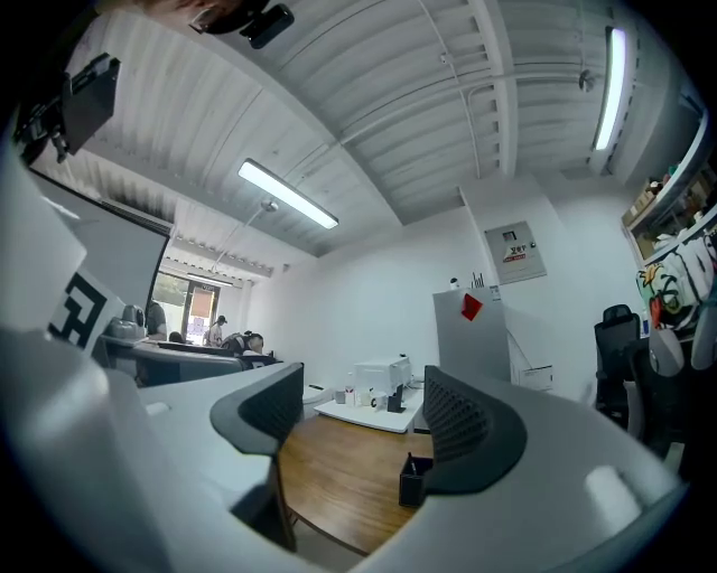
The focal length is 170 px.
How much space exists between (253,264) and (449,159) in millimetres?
4346

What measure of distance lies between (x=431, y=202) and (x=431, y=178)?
1.278ft

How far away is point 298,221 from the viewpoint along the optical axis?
238.4 centimetres

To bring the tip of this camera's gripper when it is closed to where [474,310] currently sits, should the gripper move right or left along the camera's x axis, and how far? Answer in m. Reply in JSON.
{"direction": "right", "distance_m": 0.809}

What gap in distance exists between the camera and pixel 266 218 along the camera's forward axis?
2270 millimetres

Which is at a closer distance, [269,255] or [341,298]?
[341,298]

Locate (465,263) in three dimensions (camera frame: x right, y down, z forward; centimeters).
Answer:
(112.8, -23.1, 166.1)

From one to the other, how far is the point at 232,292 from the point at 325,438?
5468 millimetres

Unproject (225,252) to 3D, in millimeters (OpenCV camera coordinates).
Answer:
(-2919, -699, 3034)

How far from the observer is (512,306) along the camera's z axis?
116.2cm

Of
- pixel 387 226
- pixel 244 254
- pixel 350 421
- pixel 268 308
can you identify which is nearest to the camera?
pixel 350 421

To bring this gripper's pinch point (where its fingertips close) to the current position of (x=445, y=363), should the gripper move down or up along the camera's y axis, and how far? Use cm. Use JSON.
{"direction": "down", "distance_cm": 49.6}

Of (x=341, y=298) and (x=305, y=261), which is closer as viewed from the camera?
(x=341, y=298)

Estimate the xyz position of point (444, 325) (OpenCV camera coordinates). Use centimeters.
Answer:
(59.5, 29.1, 112.8)

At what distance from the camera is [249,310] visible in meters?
4.550

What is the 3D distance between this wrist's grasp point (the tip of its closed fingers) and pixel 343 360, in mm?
2375

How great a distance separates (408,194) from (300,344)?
9.533 ft

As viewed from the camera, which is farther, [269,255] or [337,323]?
[269,255]

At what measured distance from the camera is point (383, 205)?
1.896m

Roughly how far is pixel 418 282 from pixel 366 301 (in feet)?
2.399

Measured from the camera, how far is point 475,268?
62.53 inches

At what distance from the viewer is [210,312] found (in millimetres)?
4036

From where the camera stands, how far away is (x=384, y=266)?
7.371ft

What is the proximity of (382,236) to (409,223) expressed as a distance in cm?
42.9

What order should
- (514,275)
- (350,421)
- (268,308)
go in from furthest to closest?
(268,308) → (514,275) → (350,421)

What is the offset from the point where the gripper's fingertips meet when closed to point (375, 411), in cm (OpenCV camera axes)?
(9.0, 68.0, 73.6)

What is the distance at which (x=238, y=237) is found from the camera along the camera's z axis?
2.649 meters
